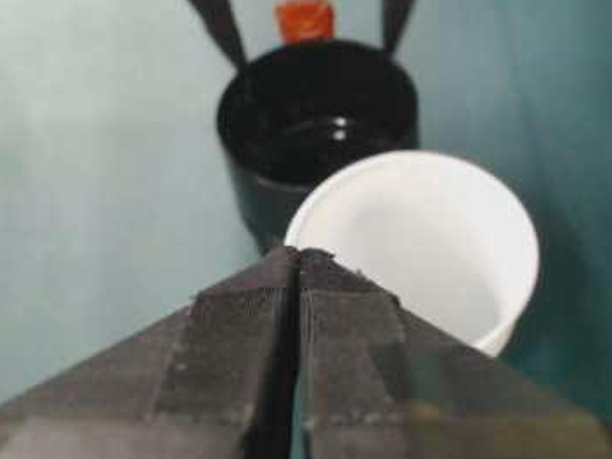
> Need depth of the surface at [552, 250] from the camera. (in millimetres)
404
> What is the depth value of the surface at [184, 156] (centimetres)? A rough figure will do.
46
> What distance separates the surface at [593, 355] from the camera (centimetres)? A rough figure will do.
37
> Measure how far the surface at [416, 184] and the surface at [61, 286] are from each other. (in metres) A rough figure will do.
0.15
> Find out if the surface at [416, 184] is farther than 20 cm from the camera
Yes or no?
Yes.
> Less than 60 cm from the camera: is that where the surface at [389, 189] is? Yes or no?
Yes.
